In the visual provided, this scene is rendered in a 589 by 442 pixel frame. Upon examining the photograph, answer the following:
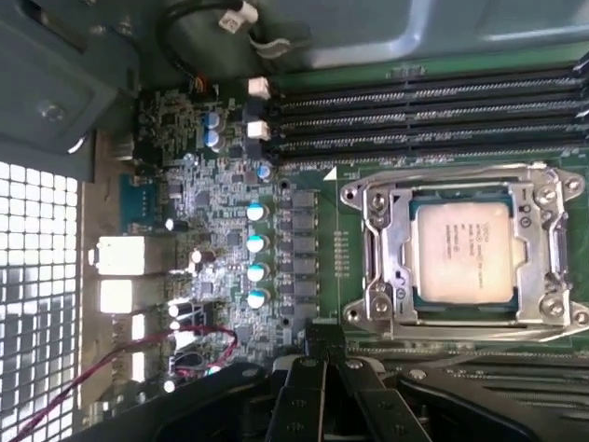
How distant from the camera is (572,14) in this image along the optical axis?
5.68 inches

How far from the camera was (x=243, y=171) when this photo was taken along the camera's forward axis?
18.5 cm

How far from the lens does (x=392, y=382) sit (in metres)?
0.110

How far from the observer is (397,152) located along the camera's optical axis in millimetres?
169

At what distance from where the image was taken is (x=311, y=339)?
14.5cm

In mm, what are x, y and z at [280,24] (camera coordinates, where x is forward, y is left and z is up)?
(153, 6, 81)

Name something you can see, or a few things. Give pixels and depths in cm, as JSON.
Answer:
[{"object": "cpu cover", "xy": [545, 254], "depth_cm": 15.0}, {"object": "green motherboard", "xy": [305, 257], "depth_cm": 17.1}]

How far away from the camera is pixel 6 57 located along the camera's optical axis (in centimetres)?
10.8

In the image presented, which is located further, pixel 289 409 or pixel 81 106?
pixel 81 106

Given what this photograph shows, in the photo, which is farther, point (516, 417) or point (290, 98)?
point (290, 98)

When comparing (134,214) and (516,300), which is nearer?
(516,300)

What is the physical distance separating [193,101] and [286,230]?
0.085 meters

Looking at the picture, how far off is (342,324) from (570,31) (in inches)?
6.26

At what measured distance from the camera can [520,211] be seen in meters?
0.152

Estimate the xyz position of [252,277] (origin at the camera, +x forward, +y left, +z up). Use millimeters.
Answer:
(172, 20, -26)

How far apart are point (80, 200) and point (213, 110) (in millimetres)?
77

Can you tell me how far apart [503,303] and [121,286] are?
0.165m

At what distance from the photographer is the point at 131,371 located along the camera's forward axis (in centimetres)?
17.4
